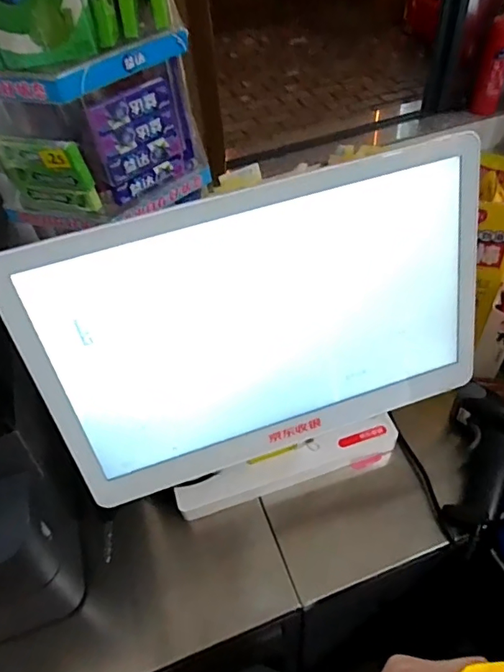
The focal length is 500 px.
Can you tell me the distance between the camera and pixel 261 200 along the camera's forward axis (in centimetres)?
35.8

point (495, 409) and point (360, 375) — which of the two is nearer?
point (360, 375)

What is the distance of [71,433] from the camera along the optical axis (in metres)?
0.400

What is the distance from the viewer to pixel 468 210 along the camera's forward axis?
15.85 inches

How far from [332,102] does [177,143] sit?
229.7 cm

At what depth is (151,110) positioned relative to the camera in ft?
1.375

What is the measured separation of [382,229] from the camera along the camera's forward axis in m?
0.419

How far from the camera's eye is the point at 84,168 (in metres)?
0.417

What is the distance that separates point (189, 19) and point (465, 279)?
5.499 ft

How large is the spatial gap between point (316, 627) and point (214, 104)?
64.52 inches

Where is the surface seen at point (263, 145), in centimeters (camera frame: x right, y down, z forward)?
(4.5, -75.0, 196.9)

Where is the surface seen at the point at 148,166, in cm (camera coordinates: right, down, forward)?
(-9.1, -15.0, 44.3)

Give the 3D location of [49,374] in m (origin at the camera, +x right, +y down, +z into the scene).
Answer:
(-0.153, 0.030, 0.376)

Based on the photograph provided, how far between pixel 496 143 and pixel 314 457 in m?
2.427

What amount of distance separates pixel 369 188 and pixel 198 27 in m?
1.574

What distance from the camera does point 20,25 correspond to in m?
0.344

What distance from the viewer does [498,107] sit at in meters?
2.367

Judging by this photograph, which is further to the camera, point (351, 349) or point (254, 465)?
point (254, 465)

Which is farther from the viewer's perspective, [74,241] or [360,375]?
[360,375]

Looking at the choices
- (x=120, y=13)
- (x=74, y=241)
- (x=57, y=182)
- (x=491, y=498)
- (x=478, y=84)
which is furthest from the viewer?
(x=478, y=84)

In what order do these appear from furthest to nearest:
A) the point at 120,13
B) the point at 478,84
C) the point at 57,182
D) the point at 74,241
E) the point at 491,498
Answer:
1. the point at 478,84
2. the point at 491,498
3. the point at 57,182
4. the point at 120,13
5. the point at 74,241

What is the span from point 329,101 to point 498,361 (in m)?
2.287

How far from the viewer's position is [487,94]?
2.225m
